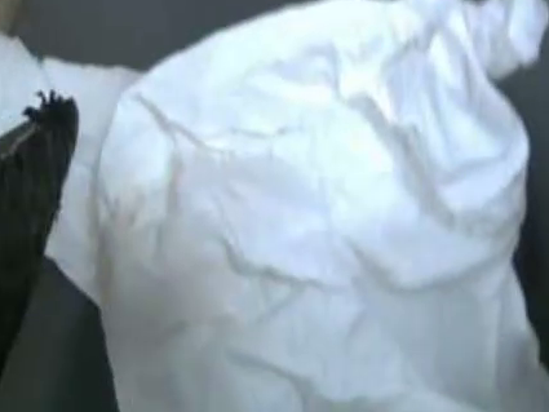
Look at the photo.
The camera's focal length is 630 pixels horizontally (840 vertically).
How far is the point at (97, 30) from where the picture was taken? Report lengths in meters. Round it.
The camera is 0.15 meters from the point at (97, 30).
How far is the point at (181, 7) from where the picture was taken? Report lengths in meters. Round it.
The camera is 0.16 meters from the point at (181, 7).
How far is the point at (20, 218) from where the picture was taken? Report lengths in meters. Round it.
The camera is 0.10 meters from the point at (20, 218).
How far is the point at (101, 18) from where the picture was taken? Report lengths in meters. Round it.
The camera is 0.15 meters from the point at (101, 18).
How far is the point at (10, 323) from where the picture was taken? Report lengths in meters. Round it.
The camera is 0.10 meters from the point at (10, 323).
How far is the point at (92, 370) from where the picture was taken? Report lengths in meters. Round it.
The camera is 0.12 meters from the point at (92, 370).
